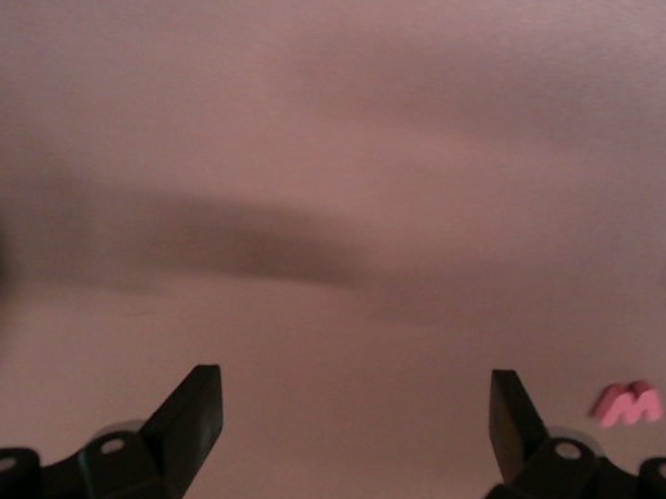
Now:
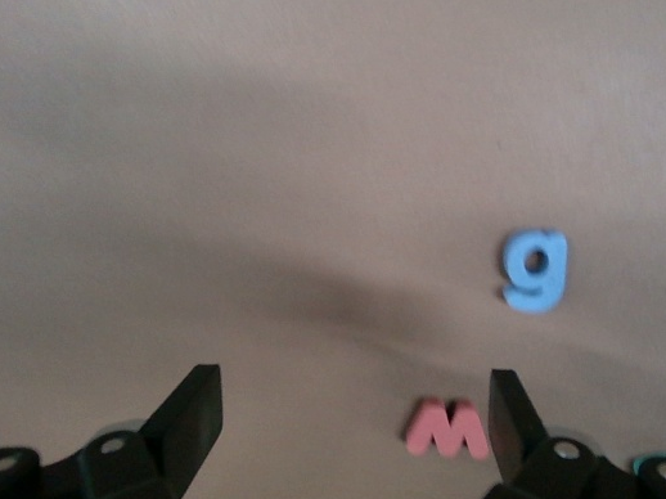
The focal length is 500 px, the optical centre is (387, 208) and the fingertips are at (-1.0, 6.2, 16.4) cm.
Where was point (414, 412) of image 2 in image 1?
[603, 396]
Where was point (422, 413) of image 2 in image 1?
[609, 396]
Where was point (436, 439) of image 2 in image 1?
[624, 414]
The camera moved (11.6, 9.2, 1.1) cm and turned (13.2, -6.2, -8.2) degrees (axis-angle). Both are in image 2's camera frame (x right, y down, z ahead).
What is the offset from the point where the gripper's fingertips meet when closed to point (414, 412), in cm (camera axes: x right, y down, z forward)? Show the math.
Same point in image 1: (603, 396)
Lens distortion: small
With the camera's turn undone = (603, 396) rotated by (-13.2, 6.2, 8.2) degrees = (662, 600)
Disparity in x = 662 − 414 = 248 px
Pixels from centre = 662 − 387 = 275 px
Depth = (focal length × move right − pixels from centre × move ahead) / disparity = (500 × 11.6 − 275 × 1.1) / 248 = (5800 − 302.5) / 248 = 5497.5 / 248 = 22.2 cm
Right of the camera = (x − centre x) × depth / focal length = (414 − 387) × 22.2 / 500 = 1.2 cm
Down from the camera = (y − centre y) × depth / focal length = (412 − 208) × 22.2 / 500 = 9.1 cm
From the fingertips = (right, down, depth) − fingertips = (1.2, 9.1, 22.2) − (-1.0, 6.2, 16.4) = (2.2, 2.9, 5.8) cm
Would closing now pinch that exact spot? no
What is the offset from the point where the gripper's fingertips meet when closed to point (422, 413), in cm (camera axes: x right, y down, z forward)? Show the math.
Same point in image 1: (609, 396)
Lens distortion: small
With the camera's turn undone = (609, 396) rotated by (-13.2, 6.2, 8.2) degrees = (670, 602)
Disparity in x = 670 − 422 = 248 px
Pixels from centre = 670 − 387 = 283 px
Depth = (focal length × move right − pixels from centre × move ahead) / disparity = (500 × 11.6 − 283 × 1.1) / 248 = (5800 − 311.3) / 248 = 5488.7 / 248 = 22.1 cm
Right of the camera = (x − centre x) × depth / focal length = (422 − 387) × 22.1 / 500 = 1.5 cm
Down from the camera = (y − centre y) × depth / focal length = (413 − 208) × 22.1 / 500 = 9.1 cm
From the fingertips = (right, down, depth) − fingertips = (1.5, 9.1, 22.1) − (-1.0, 6.2, 16.4) = (2.5, 2.9, 5.7) cm
Would closing now pinch that exact spot? no
